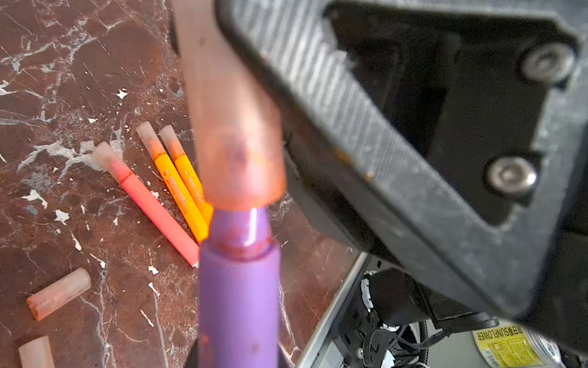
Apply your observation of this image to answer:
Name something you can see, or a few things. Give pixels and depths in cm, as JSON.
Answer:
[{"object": "purple pen", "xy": [238, 334], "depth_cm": 5.2}]

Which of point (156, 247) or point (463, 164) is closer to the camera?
point (463, 164)

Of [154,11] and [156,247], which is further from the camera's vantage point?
[154,11]

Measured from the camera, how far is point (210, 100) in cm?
4.7

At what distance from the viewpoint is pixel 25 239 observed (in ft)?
0.639

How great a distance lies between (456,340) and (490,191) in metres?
0.582

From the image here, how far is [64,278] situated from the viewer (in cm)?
19.6

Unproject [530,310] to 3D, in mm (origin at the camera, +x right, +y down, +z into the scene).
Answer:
(46, 23, 73)

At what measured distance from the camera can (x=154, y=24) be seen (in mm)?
392

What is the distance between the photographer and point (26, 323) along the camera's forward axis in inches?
7.03

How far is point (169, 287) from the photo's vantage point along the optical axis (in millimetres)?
257

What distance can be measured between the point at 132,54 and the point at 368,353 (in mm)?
418

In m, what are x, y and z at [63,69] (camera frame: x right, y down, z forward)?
(-0.220, -0.102, 0.269)

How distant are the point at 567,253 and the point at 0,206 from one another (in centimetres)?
28.1

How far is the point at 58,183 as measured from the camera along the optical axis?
225 millimetres

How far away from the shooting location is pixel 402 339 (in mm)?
438

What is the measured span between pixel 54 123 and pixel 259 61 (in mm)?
283

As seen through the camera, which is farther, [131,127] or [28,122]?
[131,127]
